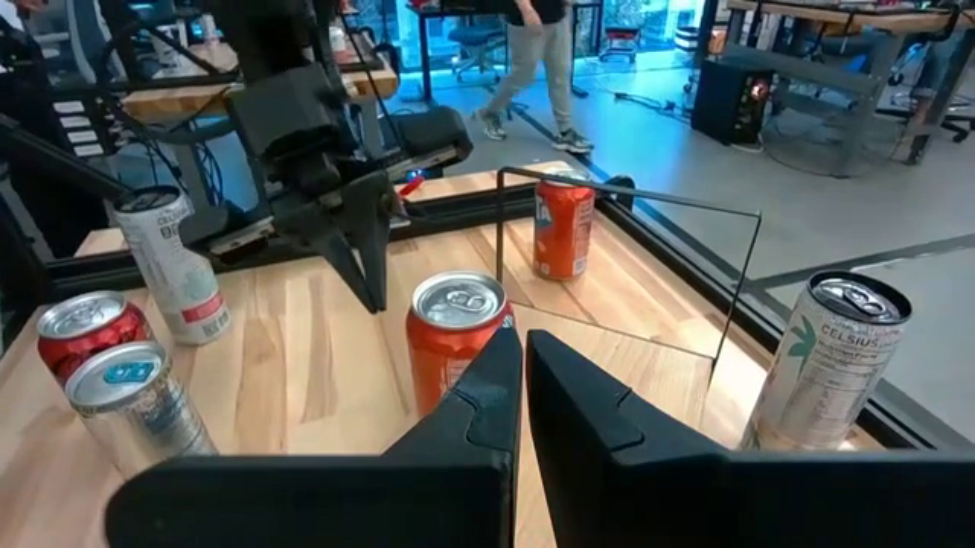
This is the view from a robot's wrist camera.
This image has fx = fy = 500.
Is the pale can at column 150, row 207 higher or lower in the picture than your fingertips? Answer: higher
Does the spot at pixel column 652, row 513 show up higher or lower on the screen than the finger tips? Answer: lower
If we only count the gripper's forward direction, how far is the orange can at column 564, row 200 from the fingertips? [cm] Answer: 43.1
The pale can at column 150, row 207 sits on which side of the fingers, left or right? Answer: left
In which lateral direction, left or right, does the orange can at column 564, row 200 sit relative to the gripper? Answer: right
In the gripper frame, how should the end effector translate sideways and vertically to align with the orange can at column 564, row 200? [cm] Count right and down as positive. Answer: [7.6, 5.9]
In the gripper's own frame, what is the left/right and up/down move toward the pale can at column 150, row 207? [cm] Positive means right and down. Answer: [-30.1, 4.3]
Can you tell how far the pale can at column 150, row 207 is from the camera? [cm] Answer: 43.1
